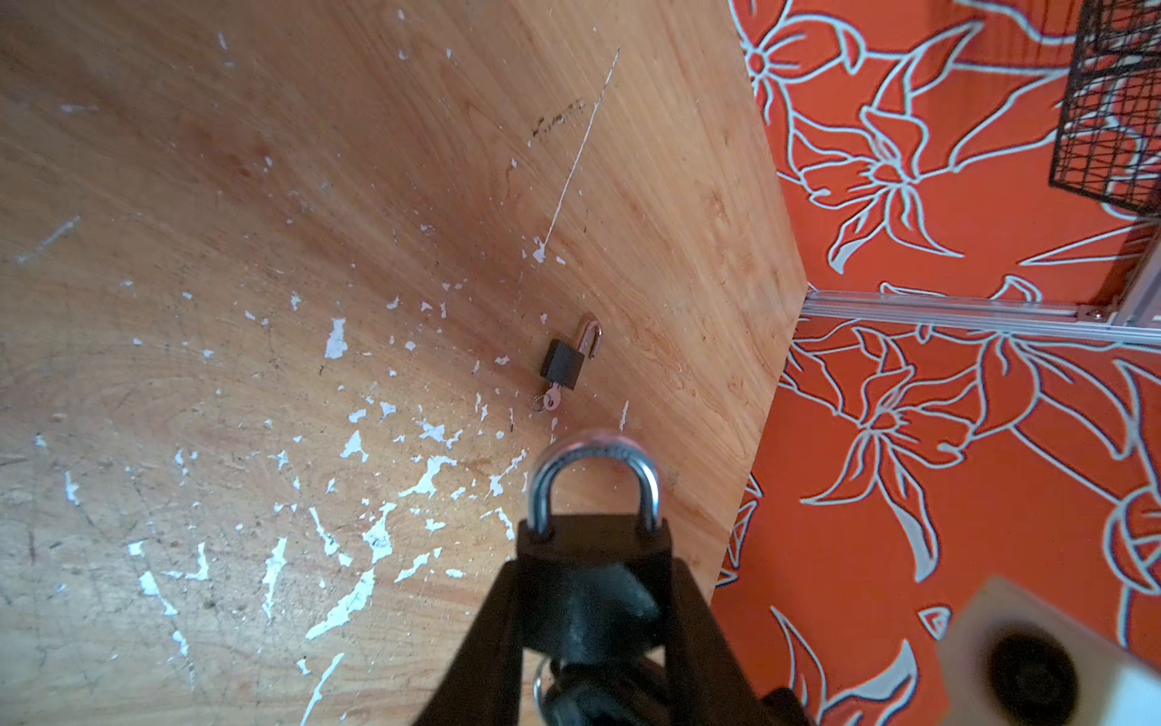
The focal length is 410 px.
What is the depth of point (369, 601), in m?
0.237
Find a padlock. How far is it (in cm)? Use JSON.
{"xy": [594, 563], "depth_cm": 8.3}
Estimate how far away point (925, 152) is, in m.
0.506
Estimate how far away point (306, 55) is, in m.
0.185
